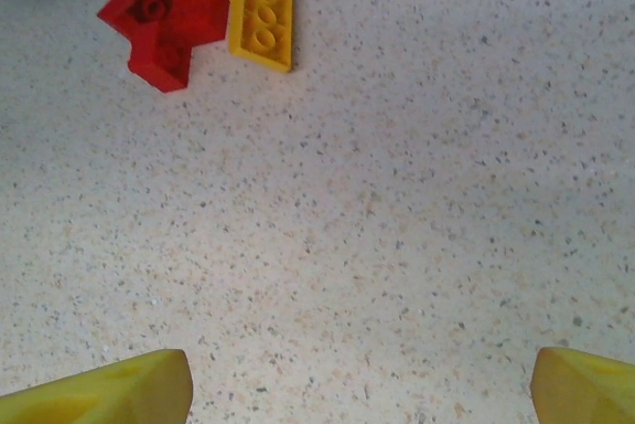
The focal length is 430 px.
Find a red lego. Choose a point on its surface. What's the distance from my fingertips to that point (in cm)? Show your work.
Where the fingertips would meet: at (360, 372), depth ≈ 9.3 cm
Red lego: at (160, 57), depth ≈ 26.6 cm
Forward = object depth - fingertip depth = 26.6 - 9.3 = 17.3 cm
Right of the fingertips ≈ -12.2 cm
Down from the fingertips ≈ -13.0 cm
Distance = sqrt(forward^2 + right^2 + down^2) = sqrt(17.3^2 + (-12.2)^2 + (-13.0)^2) = 24.8 cm
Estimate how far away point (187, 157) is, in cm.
26.9
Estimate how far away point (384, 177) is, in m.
0.221
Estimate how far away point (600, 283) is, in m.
0.176
